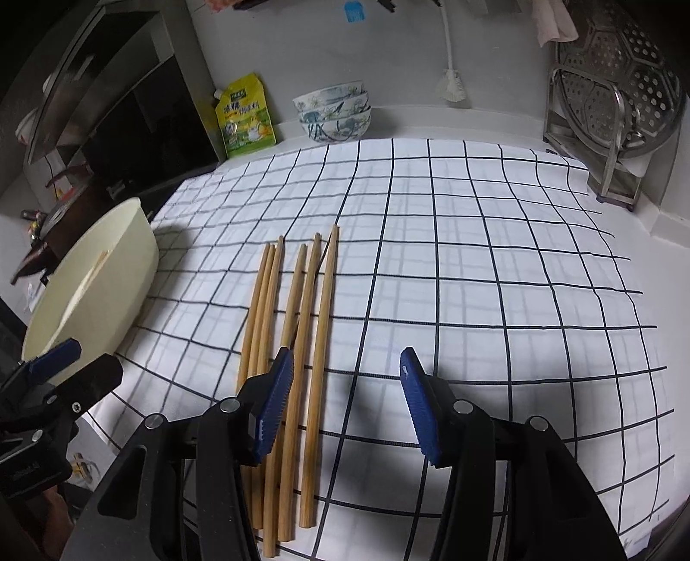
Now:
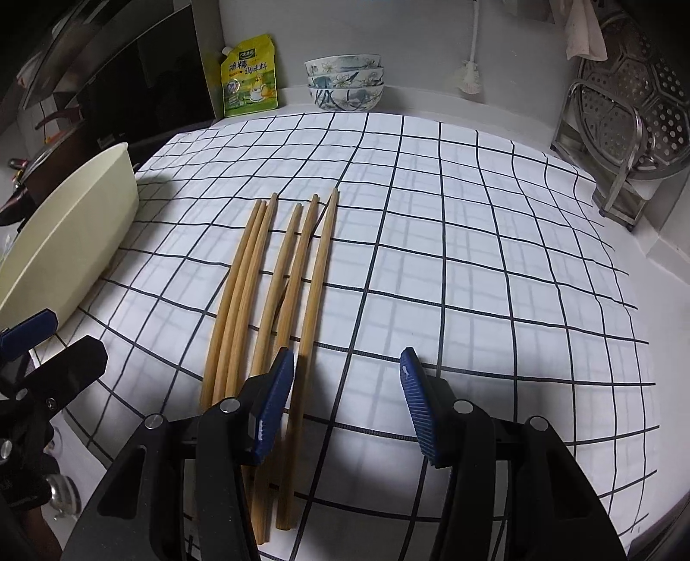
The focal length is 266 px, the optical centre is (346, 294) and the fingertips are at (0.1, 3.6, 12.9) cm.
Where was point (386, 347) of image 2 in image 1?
[387, 367]
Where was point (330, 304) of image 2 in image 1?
[337, 334]
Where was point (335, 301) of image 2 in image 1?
[341, 331]
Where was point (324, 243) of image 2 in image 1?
[328, 278]
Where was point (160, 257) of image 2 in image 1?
[186, 304]
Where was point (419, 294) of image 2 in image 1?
[416, 316]
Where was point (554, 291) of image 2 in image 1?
[548, 292]
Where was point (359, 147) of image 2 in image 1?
[355, 177]
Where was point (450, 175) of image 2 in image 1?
[441, 192]
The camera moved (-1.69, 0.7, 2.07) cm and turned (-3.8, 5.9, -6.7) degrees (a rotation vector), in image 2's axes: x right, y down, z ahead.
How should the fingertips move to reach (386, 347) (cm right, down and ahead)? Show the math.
In image 1: (387, 367)
Lens distortion: small
Corrected for the turn = (387, 367) rotated by (3.8, -5.9, 6.7) degrees = (351, 350)
Disparity in x = 351 - 386 = -35 px
Pixels from centre = 351 - 346 = 5 px
Depth = (focal length * move right - pixels from centre * move ahead) / disparity = (266 * (-1.69) - 5 * 2.07) / (-35) = (-449.54 - 10.35) / (-35) = -459.89 / (-35) = 13.1 cm
Right of the camera = (x - centre x) * depth / focal length = (386 - 346) * 13.1 / 266 = 2.0 cm
Down from the camera = (y - centre y) * depth / focal length = (347 - 294) * 13.1 / 266 = 2.6 cm
Offset = (right, down, depth) - fingertips = (2.0, 2.6, 13.1) - (0.1, 3.6, 12.9) = (1.9, -1.0, 0.2) cm
Between the fingers? yes
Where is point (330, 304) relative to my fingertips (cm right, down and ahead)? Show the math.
In image 1: (337, 334)
Lens distortion: small
Corrected for the turn = (337, 334) rotated by (3.8, -5.9, 6.7) degrees = (306, 314)
Disparity in x = 306 - 330 = -24 px
Pixels from centre = 306 - 346 = -40 px
Depth = (focal length * move right - pixels from centre * move ahead) / disparity = (266 * (-1.69) - (-40) * 2.07) / (-24) = (-449.54 - (-82.8)) / (-24) = -366.74 / (-24) = 15.3 cm
Right of the camera = (x - centre x) * depth / focal length = (330 - 346) * 15.3 / 266 = -0.9 cm
Down from the camera = (y - centre y) * depth / focal length = (304 - 294) * 15.3 / 266 = 0.6 cm
Offset = (right, down, depth) - fingertips = (-0.9, 0.6, 15.3) - (0.1, 3.6, 12.9) = (-1.0, -3.0, 2.4) cm
Between the fingers? no
